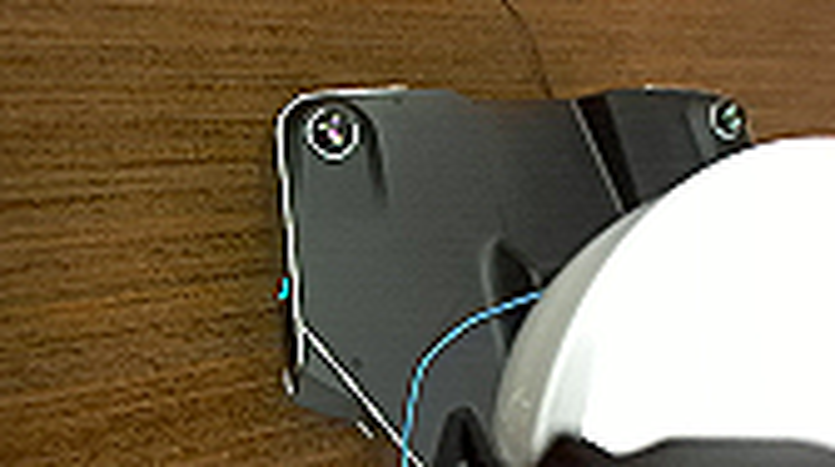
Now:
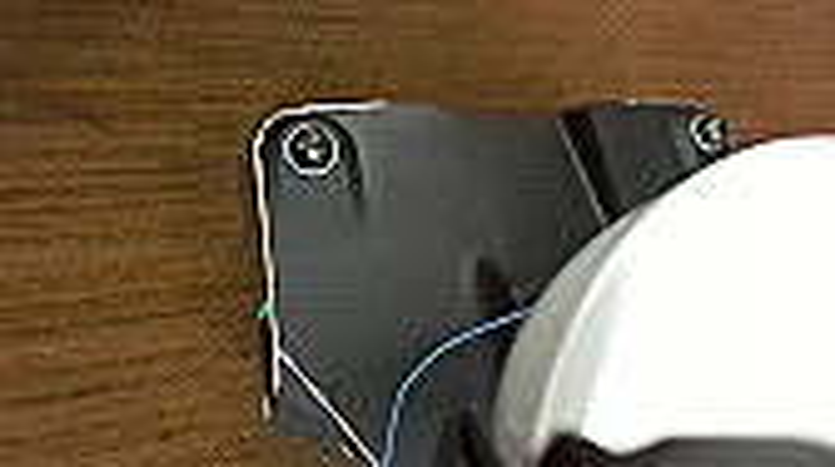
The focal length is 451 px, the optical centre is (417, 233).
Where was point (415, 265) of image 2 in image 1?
[433, 247]
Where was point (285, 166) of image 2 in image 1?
[307, 150]
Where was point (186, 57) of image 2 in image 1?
[209, 43]
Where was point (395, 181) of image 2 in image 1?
[414, 165]
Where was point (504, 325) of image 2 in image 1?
[521, 305]
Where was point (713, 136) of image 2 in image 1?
[732, 125]
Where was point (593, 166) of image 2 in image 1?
[608, 149]
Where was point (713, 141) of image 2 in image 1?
[732, 131]
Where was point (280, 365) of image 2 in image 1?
[304, 341]
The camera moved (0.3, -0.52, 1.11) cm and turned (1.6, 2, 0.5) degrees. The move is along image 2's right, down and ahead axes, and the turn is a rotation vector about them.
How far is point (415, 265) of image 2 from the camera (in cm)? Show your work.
Same point in image 1: (433, 247)
Lens distortion: small
Corrected for the turn = (433, 247) rotated by (-1.6, -2, -0.5) degrees = (417, 260)
Shift in y = 260 − 265 = -5 px, too small to triangulate
Estimated depth ≈ 46.0 cm
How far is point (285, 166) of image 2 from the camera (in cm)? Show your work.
Same point in image 1: (307, 150)
Lens distortion: small
Corrected for the turn = (307, 150) rotated by (-1.6, -2, -0.5) degrees = (290, 163)
Shift in x = 290 − 285 = 5 px, too small to triangulate
Estimated depth ≈ 46.0 cm
